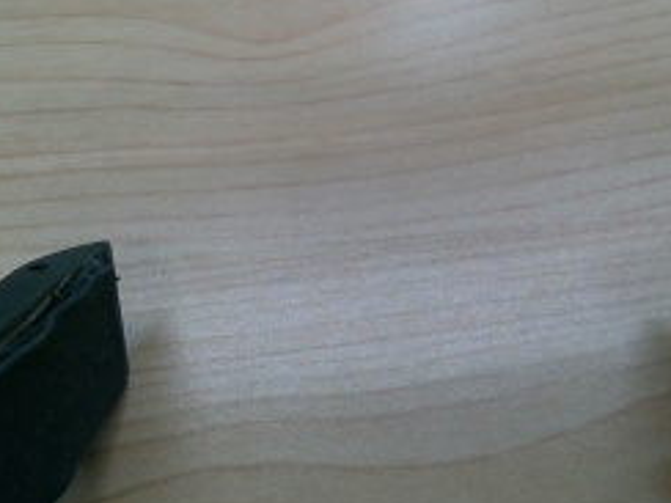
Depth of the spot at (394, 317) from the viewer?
5.1 inches

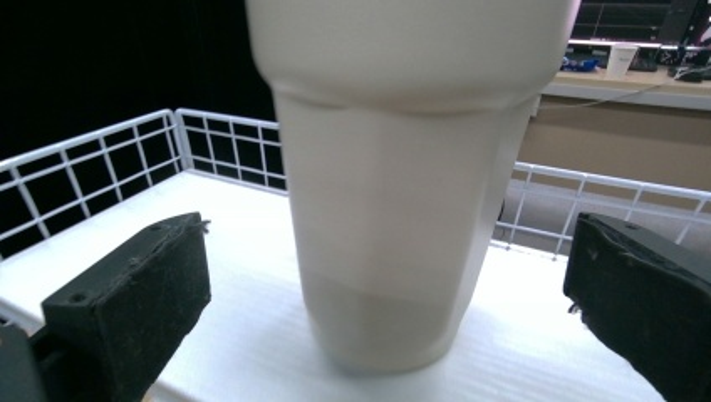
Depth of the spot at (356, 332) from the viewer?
5.1 inches

